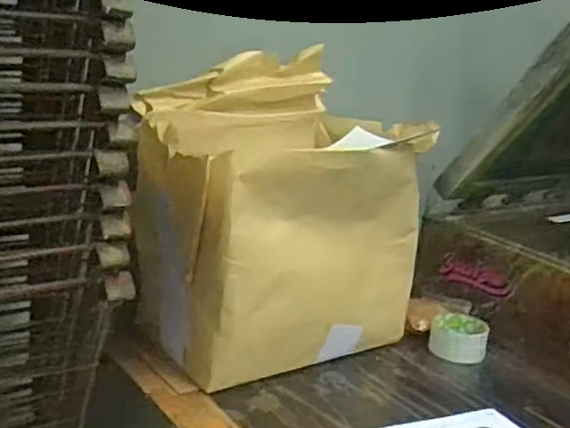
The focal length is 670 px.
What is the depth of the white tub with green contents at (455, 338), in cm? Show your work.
Endpoints: (428, 339), (488, 339)
Real size ≈ 9.1 cm
Size in the image = 488 − 428 = 60 px
Distance from the camera = focal length × real size ÷ size in the image = 670 × 9.1 ÷ 60 = 101.6 cm
